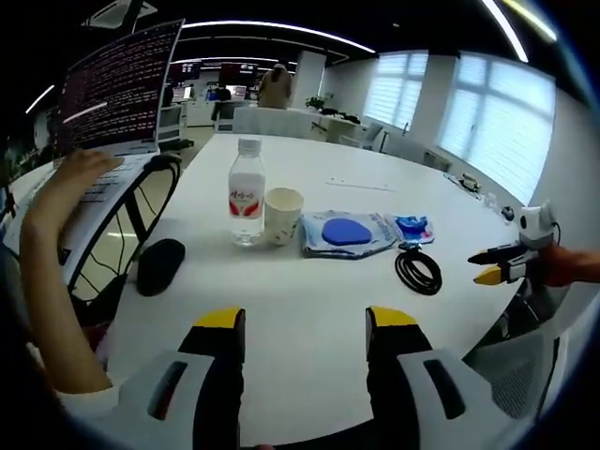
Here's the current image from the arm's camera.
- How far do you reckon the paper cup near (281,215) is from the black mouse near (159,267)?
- Roughly 20.0 centimeters.
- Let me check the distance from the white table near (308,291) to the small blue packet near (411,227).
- Roughly 31.5 centimeters.
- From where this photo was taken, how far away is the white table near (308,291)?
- Roughly 27.3 centimeters.
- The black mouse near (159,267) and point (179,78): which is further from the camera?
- Point (179,78).
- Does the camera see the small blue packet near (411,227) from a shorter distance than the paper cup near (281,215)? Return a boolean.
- False
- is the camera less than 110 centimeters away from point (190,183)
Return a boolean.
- True
